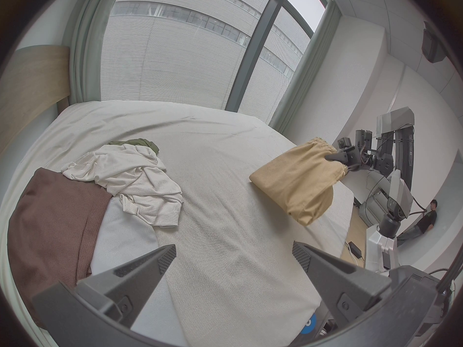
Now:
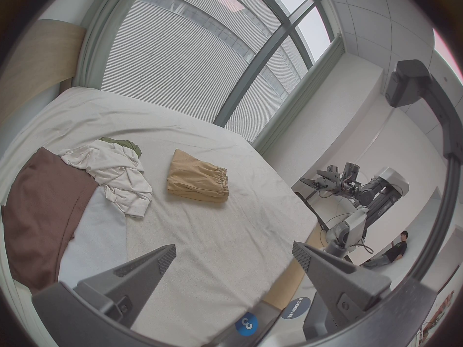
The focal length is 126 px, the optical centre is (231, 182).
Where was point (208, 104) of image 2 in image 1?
[216, 91]
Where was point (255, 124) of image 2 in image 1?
[268, 104]
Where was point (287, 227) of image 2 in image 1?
[331, 207]
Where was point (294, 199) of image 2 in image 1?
hidden
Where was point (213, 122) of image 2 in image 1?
[225, 109]
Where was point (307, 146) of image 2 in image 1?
[327, 118]
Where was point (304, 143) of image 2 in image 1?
[324, 115]
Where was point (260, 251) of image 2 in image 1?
[316, 240]
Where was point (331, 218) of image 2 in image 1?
[361, 192]
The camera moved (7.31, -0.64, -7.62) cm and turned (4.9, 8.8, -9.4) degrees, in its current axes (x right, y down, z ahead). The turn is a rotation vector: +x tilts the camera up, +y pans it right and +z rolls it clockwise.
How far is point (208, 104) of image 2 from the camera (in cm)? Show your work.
Match in image 1: (216, 91)
Lens distortion: too large to triangulate
Depth by eye ≈ 132.1 cm
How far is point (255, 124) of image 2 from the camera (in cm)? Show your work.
Match in image 1: (268, 104)
Lens distortion: too large to triangulate
Depth by eye ≈ 178.0 cm
